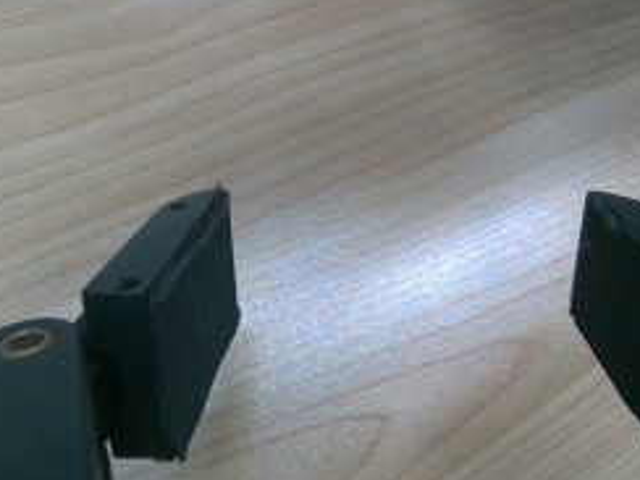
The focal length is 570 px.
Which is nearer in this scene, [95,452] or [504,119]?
[95,452]

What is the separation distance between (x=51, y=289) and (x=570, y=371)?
0.396 ft

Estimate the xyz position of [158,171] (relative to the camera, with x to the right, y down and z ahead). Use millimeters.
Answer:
(-40, -17, 148)

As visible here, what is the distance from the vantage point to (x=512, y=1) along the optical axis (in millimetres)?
187

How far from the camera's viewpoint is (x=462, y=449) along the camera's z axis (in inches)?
4.78

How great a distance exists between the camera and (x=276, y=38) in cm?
17.1

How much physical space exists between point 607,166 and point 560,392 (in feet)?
0.231

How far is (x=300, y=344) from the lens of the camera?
0.426 feet

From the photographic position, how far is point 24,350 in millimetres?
73

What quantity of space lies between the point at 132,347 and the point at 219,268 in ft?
0.087

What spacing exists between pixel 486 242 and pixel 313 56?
2.95 inches

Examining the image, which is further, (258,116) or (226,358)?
(258,116)

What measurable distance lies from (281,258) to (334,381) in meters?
0.032

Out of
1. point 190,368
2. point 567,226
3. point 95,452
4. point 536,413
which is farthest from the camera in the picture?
point 567,226

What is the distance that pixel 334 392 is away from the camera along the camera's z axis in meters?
0.126

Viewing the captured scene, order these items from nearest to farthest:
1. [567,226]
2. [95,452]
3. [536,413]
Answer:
[95,452]
[536,413]
[567,226]

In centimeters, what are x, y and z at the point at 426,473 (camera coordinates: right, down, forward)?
(2.3, 4.9, 11.9)

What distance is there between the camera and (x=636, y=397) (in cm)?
8.3

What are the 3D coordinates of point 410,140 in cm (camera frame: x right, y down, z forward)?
(2.6, -2.8, 15.8)

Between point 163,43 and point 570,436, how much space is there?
14.9 cm

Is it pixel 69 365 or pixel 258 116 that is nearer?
pixel 69 365

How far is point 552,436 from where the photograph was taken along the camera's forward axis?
0.405 feet

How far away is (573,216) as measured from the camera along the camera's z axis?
150mm
